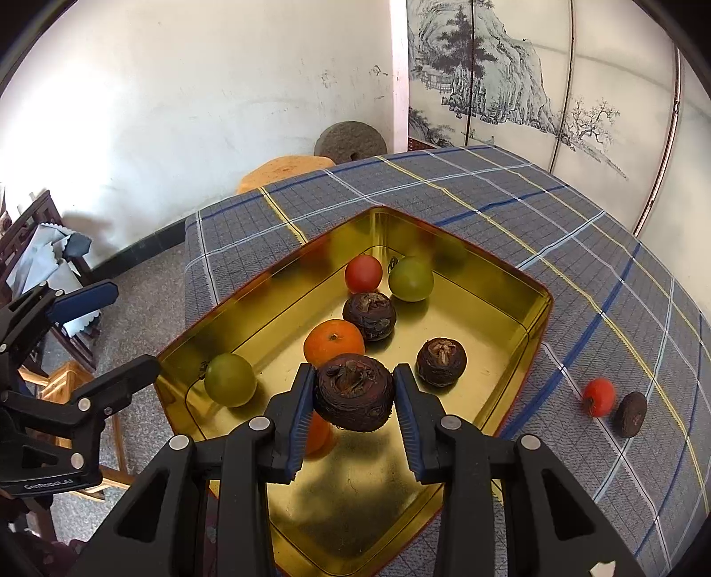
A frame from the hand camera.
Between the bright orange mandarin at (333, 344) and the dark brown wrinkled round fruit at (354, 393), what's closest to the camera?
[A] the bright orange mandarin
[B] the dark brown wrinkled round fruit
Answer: B
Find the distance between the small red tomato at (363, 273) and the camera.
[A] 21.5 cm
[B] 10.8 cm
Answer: A
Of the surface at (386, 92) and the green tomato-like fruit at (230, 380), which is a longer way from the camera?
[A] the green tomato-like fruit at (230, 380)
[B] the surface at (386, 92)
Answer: B
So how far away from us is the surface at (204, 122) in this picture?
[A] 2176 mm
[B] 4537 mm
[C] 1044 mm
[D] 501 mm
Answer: C
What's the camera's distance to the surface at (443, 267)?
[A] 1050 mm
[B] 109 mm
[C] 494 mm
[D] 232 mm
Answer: D
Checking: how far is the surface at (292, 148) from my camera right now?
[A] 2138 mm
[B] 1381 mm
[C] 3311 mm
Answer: B
